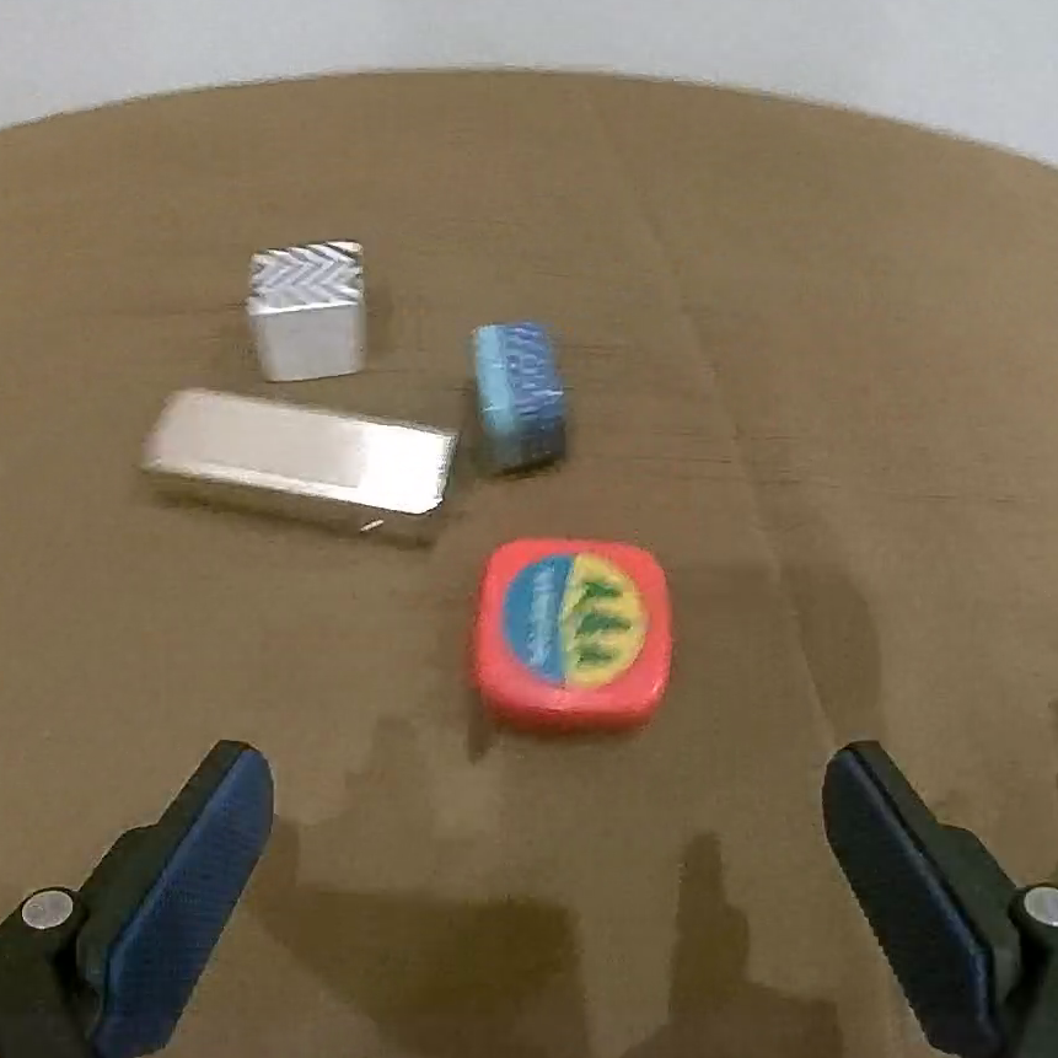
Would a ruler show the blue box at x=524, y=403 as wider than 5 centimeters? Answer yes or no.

no

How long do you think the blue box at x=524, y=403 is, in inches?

Roughly 1.7 inches at its longest.

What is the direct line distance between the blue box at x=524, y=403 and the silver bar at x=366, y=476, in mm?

47 millimeters

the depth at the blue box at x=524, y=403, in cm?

That's 20.3 centimeters.

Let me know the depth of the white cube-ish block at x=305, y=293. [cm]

It's roughly 21.2 centimeters from the lens.

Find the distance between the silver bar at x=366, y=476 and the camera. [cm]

Depth: 19.6 centimeters.

